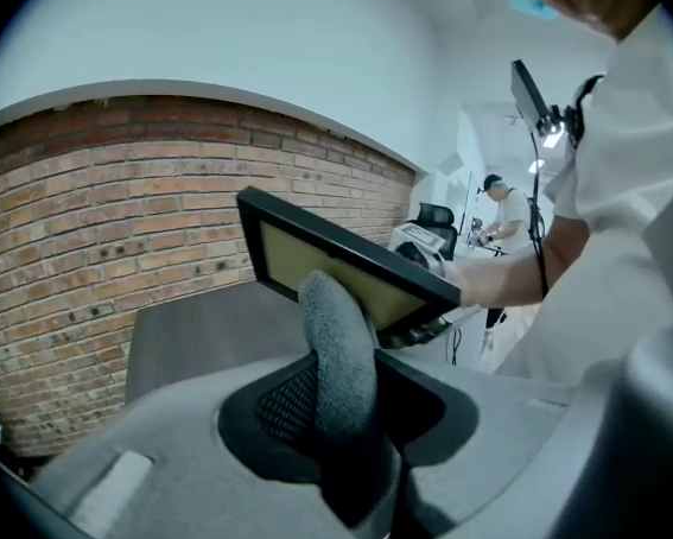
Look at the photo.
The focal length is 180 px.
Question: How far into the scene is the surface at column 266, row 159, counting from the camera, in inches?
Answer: 24.6 inches

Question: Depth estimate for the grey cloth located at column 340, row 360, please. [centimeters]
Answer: 9.0 centimeters

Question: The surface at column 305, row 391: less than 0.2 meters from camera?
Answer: Yep

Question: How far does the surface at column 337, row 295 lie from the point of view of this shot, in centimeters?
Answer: 11.1 centimeters

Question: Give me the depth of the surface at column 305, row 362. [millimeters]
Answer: 92 millimeters

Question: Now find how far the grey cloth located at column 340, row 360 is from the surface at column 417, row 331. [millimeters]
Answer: 145 millimeters

